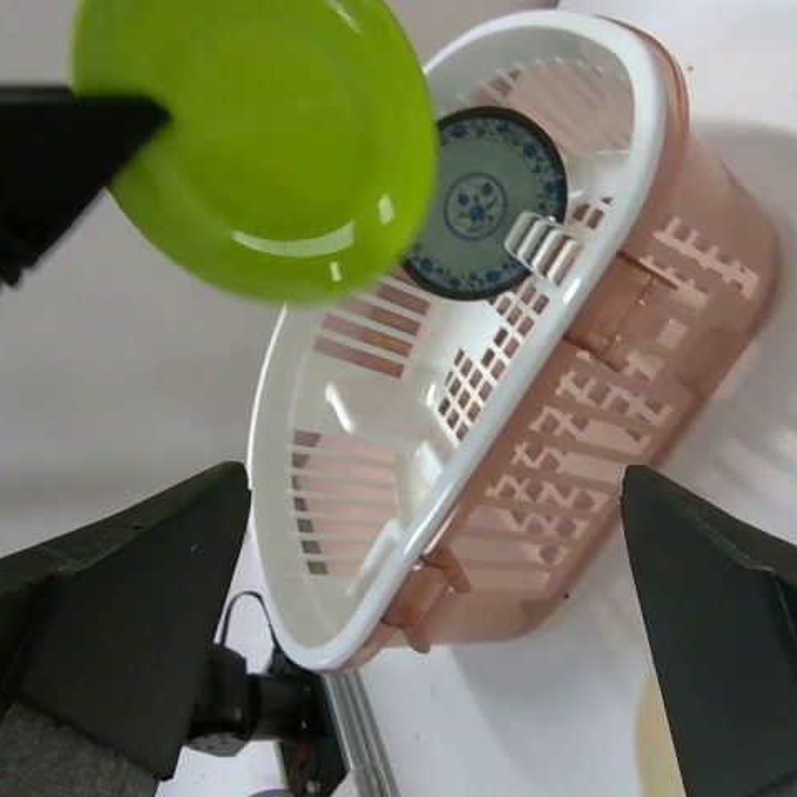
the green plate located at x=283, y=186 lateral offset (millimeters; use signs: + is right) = -72
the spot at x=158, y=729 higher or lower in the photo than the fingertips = lower
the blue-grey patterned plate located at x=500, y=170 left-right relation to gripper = right
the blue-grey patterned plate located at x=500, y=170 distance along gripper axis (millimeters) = 385
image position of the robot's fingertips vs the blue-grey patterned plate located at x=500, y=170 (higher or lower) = lower
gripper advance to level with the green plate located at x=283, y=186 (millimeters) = 170
